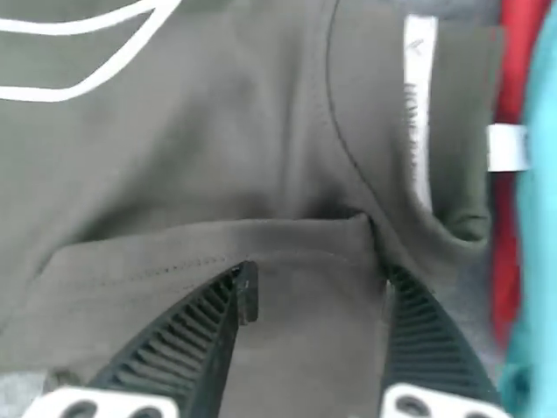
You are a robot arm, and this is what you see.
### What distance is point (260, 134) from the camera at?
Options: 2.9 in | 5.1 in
5.1 in

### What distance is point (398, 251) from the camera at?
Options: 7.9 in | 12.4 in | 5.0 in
5.0 in

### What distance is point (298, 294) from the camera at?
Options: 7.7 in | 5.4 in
5.4 in

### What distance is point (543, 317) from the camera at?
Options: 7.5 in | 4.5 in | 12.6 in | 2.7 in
4.5 in

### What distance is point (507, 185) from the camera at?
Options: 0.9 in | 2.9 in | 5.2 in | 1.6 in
5.2 in

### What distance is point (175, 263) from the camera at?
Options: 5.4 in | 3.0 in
5.4 in

